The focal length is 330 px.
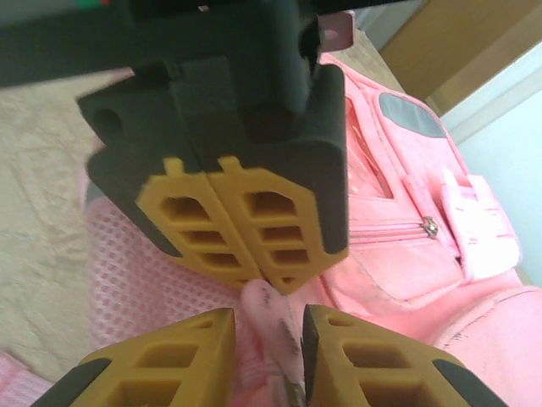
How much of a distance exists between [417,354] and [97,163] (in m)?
0.074

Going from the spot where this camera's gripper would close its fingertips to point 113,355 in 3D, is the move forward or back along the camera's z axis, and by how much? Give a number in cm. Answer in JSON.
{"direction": "back", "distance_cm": 2.9}

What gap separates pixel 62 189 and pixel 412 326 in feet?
0.616

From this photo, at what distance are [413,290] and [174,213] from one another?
0.127 m

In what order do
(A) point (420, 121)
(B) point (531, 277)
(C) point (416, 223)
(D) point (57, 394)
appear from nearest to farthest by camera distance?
(D) point (57, 394)
(C) point (416, 223)
(A) point (420, 121)
(B) point (531, 277)

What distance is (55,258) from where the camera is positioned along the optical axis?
15.6 cm

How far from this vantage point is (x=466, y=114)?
58.6 cm

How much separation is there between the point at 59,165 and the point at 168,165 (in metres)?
0.149

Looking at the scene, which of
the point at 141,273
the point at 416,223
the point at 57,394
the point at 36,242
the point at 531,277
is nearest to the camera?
the point at 57,394

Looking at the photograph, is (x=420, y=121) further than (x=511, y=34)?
No

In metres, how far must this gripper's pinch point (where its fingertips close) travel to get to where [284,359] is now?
0.013

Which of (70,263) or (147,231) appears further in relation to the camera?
(70,263)

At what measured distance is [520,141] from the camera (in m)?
0.523

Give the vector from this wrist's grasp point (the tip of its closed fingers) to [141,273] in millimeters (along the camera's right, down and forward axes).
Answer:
(-42, -11, 14)

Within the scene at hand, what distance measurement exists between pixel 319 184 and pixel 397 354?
0.126 feet

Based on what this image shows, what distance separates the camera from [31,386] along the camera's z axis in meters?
0.129

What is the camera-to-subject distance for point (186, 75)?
49 mm

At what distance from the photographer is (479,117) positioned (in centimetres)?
56.8

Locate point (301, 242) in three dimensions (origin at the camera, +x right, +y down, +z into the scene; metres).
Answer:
(0.008, 0.010, 0.080)

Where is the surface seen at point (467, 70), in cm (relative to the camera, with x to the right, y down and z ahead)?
(34.9, -22.9, 58.1)

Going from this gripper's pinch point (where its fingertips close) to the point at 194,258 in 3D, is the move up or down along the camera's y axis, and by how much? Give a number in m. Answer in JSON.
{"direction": "up", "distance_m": 0.018}

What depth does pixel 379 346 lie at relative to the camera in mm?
71

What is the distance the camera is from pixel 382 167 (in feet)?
0.684

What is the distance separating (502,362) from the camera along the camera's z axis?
173 mm

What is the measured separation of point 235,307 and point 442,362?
66mm

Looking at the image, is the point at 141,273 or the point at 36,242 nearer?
the point at 141,273

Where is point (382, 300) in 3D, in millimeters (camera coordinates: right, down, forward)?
(49, 43, 144)
